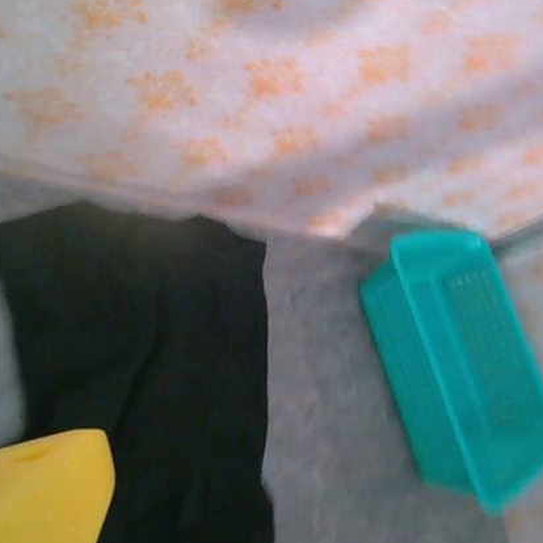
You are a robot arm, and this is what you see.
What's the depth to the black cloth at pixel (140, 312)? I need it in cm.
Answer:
48.7cm.
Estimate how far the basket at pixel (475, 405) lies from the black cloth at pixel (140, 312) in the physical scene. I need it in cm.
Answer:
55.2cm.
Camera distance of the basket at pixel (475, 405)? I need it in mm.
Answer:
809mm.
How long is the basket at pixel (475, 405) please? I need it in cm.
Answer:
35.0cm.
